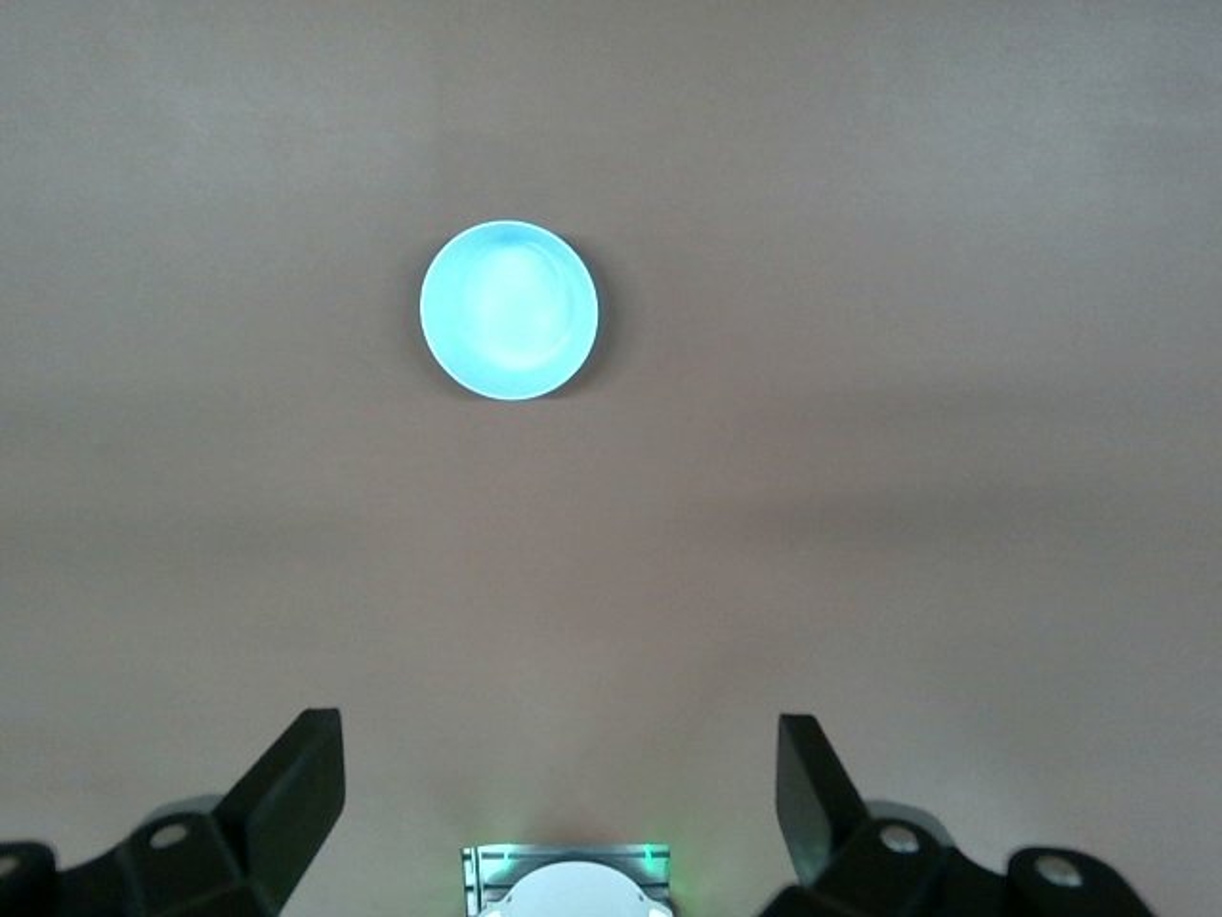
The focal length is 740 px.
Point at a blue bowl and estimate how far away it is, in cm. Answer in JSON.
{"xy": [506, 295], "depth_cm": 53.8}
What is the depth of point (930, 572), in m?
0.614
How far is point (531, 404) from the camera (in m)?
0.564
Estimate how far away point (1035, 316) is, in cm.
55.0
